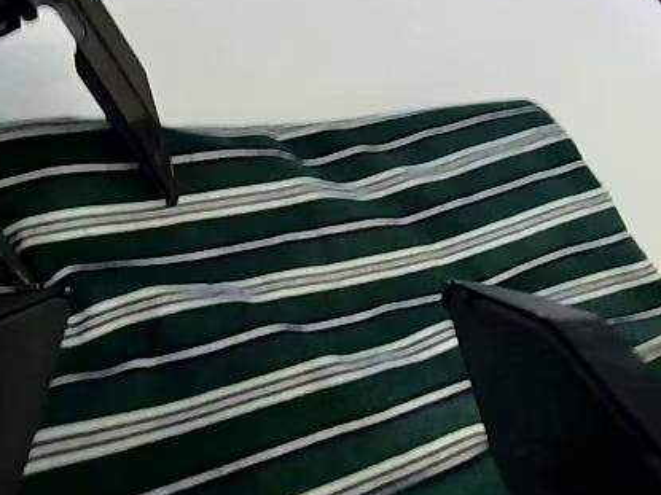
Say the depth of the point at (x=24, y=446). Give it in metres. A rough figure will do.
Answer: 0.08 m.
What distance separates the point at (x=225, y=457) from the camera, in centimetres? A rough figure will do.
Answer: 15 cm.
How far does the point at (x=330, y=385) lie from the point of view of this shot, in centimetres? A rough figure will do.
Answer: 17 cm.
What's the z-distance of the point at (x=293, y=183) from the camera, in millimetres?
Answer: 204 mm.
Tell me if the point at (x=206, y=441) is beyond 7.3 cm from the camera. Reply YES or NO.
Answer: YES.
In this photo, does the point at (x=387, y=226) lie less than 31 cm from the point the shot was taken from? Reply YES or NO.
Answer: YES.
